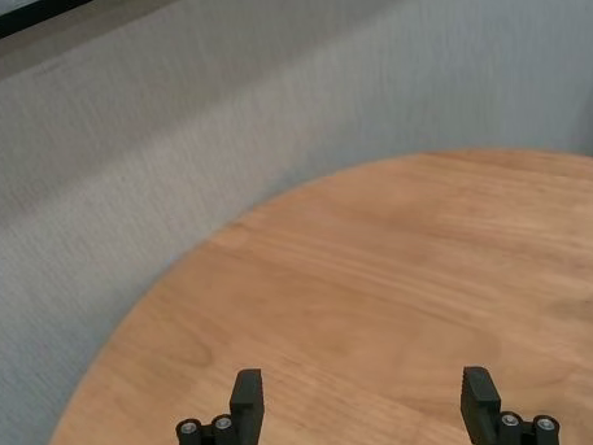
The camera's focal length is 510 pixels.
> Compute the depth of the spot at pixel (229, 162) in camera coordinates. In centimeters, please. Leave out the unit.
50.4
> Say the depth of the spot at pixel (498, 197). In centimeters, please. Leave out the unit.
46.2
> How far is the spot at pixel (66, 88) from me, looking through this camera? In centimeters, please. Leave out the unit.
38.6
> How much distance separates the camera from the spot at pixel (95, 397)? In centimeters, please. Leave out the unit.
40.3
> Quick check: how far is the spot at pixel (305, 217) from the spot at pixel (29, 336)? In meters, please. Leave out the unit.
0.264
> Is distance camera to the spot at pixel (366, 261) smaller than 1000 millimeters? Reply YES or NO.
YES
